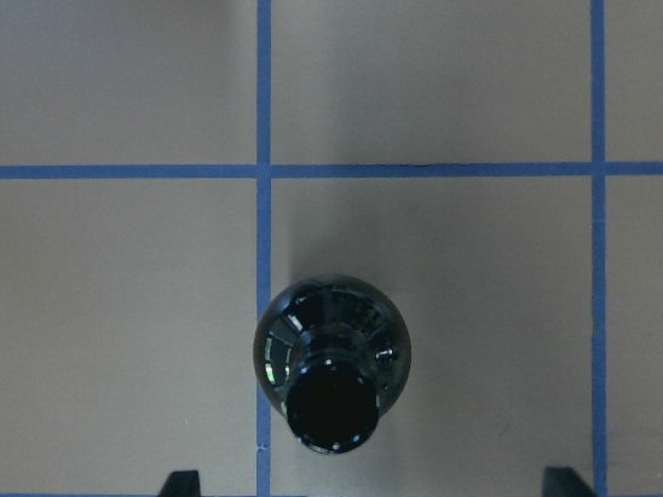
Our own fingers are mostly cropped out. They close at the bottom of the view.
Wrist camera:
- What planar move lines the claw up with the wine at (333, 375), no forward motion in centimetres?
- The move is 1.0 cm left and 3.2 cm up.
